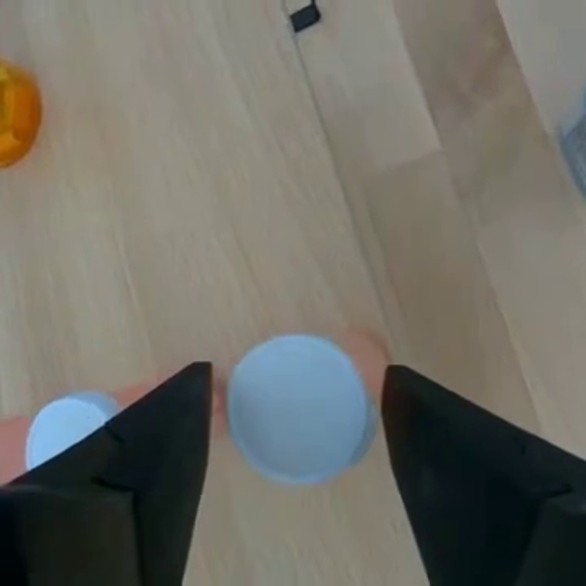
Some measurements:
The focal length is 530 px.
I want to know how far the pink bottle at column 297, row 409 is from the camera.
~9 centimeters
